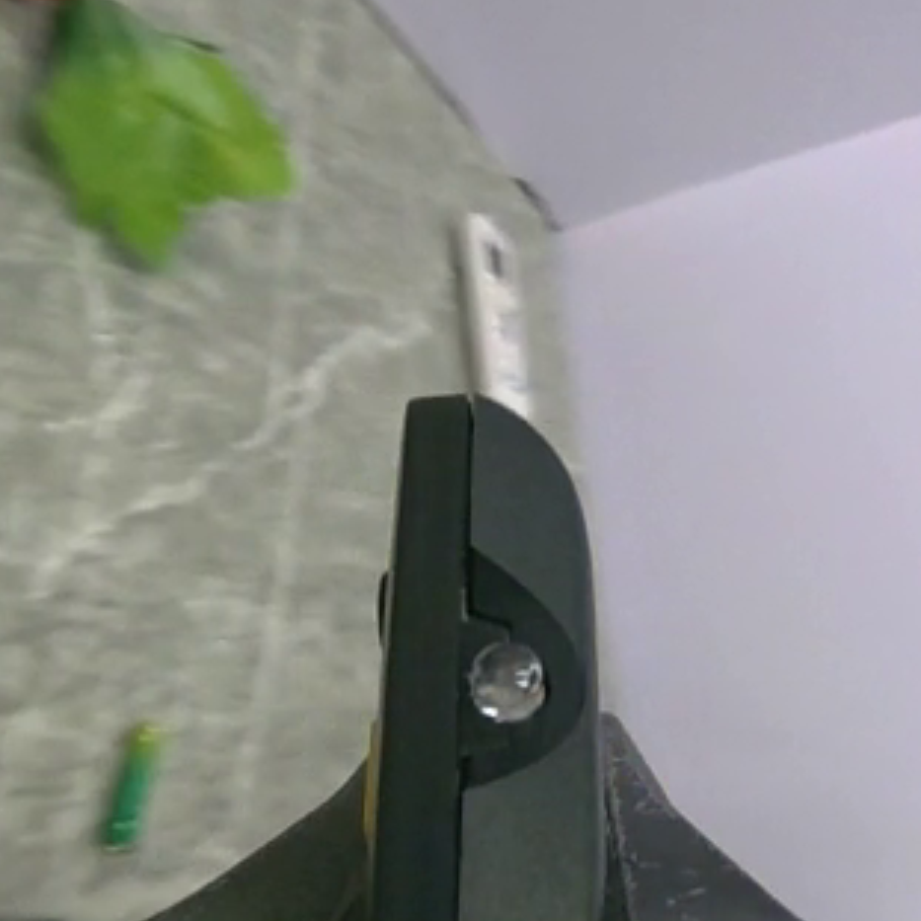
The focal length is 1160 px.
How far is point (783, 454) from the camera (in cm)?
88.2
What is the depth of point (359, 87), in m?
0.661
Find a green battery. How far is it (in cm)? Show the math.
Position in the image: (122, 821)
Opposite edges: (116, 852), (147, 723)
Size in pixels = sqrt((147 - 116)**2 + (852 - 723)**2) = 133 px
Physical size ~ 4.4 cm
Depth = focal length * physical size / size in pixels = 1160 * 4.4 / 133 = 38.4 cm
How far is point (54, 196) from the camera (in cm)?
40.4
